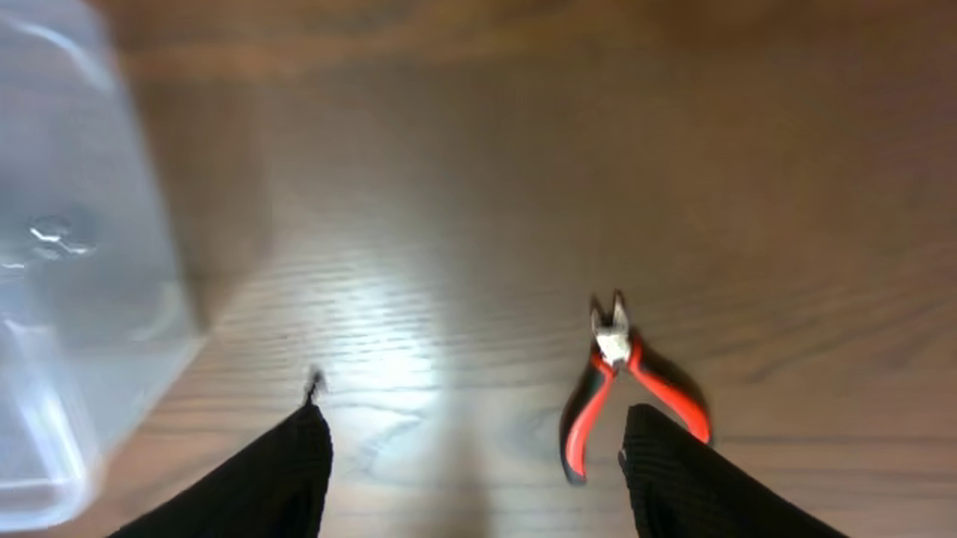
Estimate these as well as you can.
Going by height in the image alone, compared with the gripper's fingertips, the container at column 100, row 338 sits higher.
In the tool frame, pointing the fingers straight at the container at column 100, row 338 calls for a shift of 0.195 m left and 0.066 m down.
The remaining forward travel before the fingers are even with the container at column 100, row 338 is 0.138 m.
